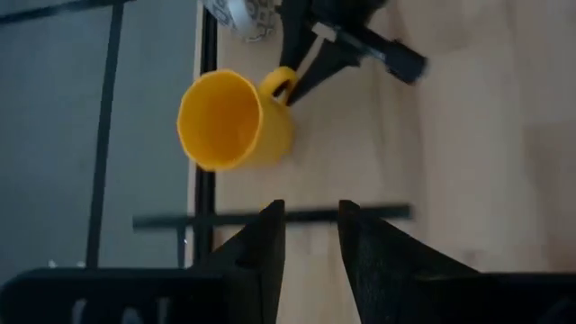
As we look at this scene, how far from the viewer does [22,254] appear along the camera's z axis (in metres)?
1.422

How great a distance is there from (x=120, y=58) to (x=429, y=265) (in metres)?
1.724

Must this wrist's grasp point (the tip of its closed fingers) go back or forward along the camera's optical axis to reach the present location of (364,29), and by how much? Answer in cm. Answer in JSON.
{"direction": "forward", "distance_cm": 12.2}

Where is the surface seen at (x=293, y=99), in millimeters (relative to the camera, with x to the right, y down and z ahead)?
(3, -61, 273)

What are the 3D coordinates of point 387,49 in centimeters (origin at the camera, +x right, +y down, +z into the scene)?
(7.4, -8.9, 22.2)

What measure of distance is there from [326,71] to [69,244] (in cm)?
161.5

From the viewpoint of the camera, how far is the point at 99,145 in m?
1.406

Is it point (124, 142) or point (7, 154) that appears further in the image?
point (7, 154)

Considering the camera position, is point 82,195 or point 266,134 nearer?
point 266,134

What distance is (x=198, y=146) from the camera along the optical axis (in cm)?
26.1

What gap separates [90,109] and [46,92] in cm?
32.7

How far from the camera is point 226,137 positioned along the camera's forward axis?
28.9 centimetres

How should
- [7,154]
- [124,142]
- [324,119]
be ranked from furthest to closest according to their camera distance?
[7,154]
[124,142]
[324,119]

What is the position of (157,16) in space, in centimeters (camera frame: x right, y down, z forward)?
(-66.0, -74.1, 144.0)

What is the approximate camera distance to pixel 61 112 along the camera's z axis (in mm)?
1505

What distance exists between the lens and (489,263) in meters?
0.319

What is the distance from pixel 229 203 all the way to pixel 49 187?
158.0cm

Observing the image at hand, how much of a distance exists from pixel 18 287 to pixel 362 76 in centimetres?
34.6

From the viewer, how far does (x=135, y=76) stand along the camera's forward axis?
4.597 feet

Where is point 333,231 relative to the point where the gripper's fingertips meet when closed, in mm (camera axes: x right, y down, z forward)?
(43, 63, 249)

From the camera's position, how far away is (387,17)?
15.48 inches

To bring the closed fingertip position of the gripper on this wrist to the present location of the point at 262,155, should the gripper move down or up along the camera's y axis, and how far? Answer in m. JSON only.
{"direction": "up", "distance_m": 0.029}

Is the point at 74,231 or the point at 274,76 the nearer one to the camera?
the point at 274,76

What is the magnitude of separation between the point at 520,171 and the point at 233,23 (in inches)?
14.09

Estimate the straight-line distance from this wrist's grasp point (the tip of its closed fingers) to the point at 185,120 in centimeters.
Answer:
18.7

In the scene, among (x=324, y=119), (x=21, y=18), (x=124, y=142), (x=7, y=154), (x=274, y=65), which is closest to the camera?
(x=324, y=119)

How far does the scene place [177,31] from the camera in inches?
55.11
